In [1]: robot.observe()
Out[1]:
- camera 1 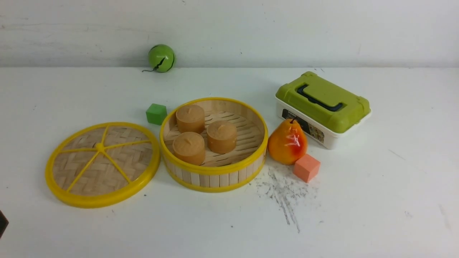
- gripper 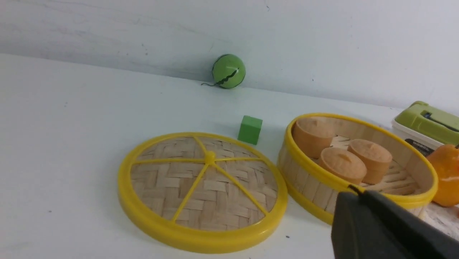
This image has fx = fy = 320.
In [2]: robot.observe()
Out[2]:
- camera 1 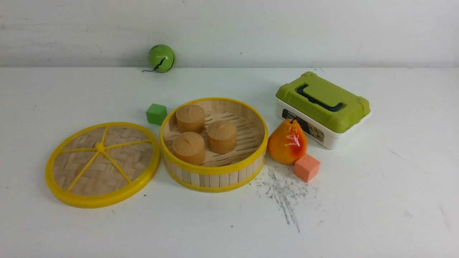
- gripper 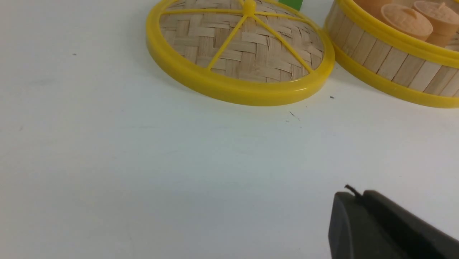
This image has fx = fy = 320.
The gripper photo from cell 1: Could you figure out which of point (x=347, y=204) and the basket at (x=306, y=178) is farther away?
The basket at (x=306, y=178)

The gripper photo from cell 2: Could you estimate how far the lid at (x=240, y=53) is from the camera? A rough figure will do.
Around 330 mm

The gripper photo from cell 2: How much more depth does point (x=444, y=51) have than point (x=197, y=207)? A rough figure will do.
Around 106 mm

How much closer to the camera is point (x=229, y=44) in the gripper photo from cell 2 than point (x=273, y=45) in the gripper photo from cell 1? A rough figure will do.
431 mm

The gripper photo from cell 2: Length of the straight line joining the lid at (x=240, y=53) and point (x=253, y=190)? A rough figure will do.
Around 151 mm

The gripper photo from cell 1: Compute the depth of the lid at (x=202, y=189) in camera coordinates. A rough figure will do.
Around 387 mm

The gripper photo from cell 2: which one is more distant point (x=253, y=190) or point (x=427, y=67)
Point (x=427, y=67)

